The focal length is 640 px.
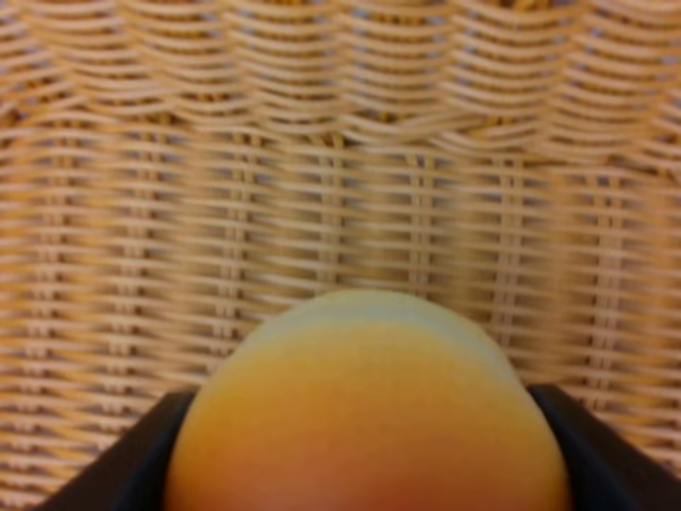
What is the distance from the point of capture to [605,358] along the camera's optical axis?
0.18 m

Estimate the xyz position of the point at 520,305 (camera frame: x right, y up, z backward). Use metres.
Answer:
(0.052, -0.013, -0.183)

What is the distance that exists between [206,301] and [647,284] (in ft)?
0.41

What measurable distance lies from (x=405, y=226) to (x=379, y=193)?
1.2cm

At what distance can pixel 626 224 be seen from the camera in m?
0.18

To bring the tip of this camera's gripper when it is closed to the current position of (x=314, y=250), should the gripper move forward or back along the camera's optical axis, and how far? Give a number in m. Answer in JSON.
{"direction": "forward", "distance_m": 0.066}

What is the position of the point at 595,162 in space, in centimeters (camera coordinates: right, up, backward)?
(7.2, 2.7, -18.2)

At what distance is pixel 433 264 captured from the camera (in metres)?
0.18

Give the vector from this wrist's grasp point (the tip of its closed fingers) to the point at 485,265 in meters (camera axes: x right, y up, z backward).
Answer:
(0.037, 0.029, -0.064)

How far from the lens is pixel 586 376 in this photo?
0.18 metres

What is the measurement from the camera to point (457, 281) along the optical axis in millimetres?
184

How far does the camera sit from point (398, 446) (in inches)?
3.60

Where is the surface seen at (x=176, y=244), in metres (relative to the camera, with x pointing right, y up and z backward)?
(-0.047, 0.004, -0.185)

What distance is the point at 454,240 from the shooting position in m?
0.18

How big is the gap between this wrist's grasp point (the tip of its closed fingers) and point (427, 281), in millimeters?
72

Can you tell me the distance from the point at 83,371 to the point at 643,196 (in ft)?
0.55

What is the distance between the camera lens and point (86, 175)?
0.19 m

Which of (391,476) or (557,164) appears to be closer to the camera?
(391,476)

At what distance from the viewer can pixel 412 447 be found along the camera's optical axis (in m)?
0.09

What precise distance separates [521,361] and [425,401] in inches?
3.83

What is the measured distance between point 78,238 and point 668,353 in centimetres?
17.1

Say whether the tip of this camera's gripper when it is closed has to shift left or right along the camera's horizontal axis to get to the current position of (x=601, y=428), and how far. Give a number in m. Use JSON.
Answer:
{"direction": "right", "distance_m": 0.041}

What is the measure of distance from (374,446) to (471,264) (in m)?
0.10
